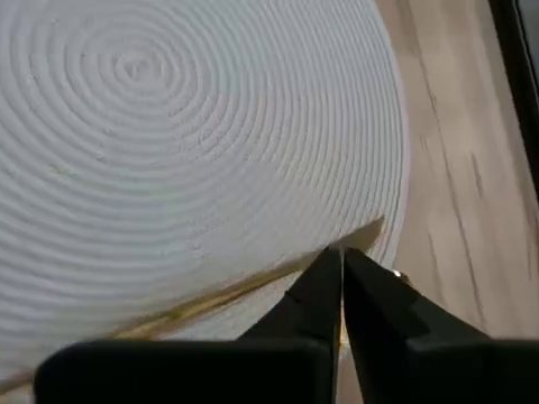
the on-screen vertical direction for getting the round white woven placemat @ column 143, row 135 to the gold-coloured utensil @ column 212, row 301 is down
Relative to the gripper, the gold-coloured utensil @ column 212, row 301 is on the left.
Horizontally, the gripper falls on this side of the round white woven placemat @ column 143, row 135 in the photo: right
